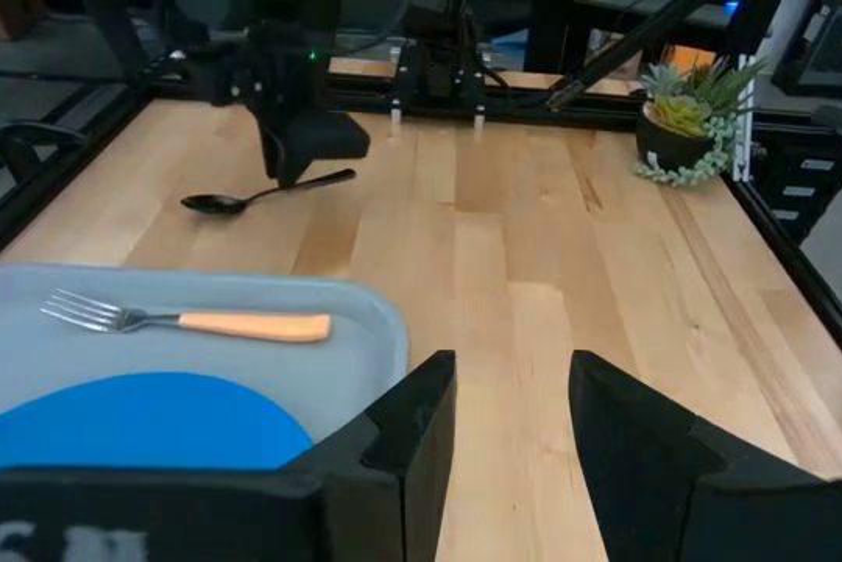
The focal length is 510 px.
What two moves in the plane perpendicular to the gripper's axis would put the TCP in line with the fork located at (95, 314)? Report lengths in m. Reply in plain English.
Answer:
Move the gripper 0.296 metres left and 0.096 metres down.
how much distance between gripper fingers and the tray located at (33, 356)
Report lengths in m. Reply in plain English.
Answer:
0.400 metres from the fingertips.
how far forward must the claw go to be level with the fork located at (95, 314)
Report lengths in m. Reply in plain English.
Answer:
0.257 metres or so.
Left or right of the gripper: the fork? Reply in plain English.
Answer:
Left!
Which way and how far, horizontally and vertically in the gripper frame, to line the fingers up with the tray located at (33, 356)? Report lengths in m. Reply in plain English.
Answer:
The in-plane displacement from the gripper axis to the tray located at (33, 356) amounts to 0.317 metres left and 0.112 metres down.
